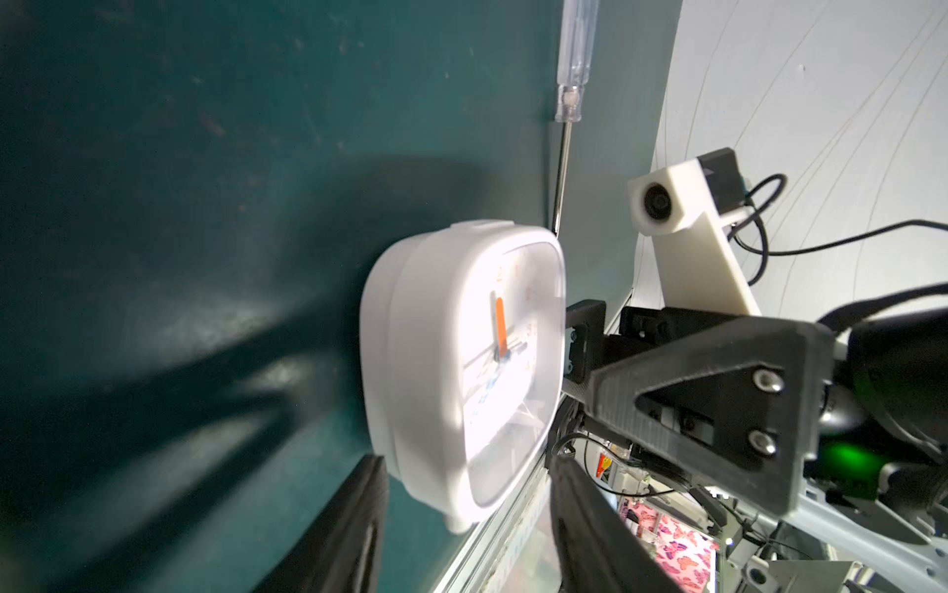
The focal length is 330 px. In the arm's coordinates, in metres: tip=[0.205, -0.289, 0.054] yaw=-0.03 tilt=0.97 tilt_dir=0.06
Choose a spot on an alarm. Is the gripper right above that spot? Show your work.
Alarm: pixel (462, 310)
Where the gripper would land: (463, 472)
Offset right in the picture ≈ 0.007 m
Offset up in the picture ≈ 0.045 m
Picture right, in the arm's axes = (cos(yaw), sin(yaw)) = (cos(-0.03), sin(-0.03)) = (1.000, -0.030)
Picture up, in the arm's axes = (-sin(yaw), cos(yaw)) = (0.030, 1.000)
Move = offset right × picture right + offset up × picture up = 0.007 × (1.000, -0.030) + 0.045 × (0.030, 1.000) = (0.008, 0.045) m
New position = tip + move = (0.205, -0.289) + (0.008, 0.045) = (0.213, -0.244) m
Length of the move = √(0.008² + 0.045²) = 0.046 m
Lined up (within 0.02 m)? 0.046 ≥ 0.02, so no
